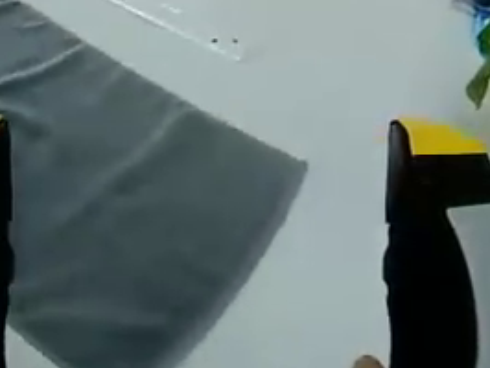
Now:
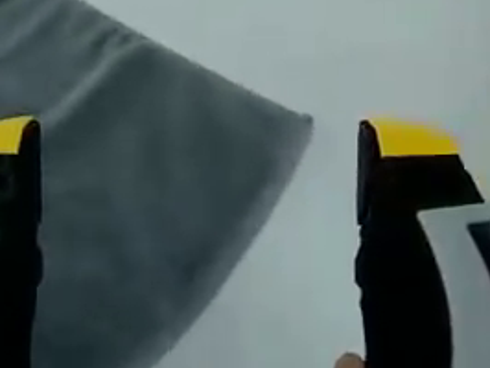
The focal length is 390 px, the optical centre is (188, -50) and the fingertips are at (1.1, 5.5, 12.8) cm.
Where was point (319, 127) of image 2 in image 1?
[312, 172]
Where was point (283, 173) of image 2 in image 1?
[283, 207]
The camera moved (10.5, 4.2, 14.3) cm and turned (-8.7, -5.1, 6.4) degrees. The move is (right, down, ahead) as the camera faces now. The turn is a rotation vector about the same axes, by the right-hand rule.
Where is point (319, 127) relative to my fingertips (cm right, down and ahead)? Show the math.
In image 1: (312, 172)
Lens distortion: too large to triangulate
Depth by eye ≈ 25.1 cm
Right of the camera ≈ 9.5 cm
Down from the camera ≈ 12.9 cm
From the fingertips = (right, down, depth) - fingertips = (9.5, 12.9, 25.1) - (1.1, 5.5, 12.8) = (8.4, 7.4, 12.3) cm
Between the fingers? no
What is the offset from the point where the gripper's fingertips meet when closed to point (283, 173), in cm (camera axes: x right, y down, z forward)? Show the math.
In image 1: (283, 207)
Lens distortion: too large to triangulate
Depth by eye ≈ 22.3 cm
Right of the camera ≈ 6.3 cm
Down from the camera ≈ 14.9 cm
From the fingertips = (right, down, depth) - fingertips = (6.3, 14.9, 22.3) - (1.1, 5.5, 12.8) = (5.2, 9.4, 9.5) cm
Between the fingers? no
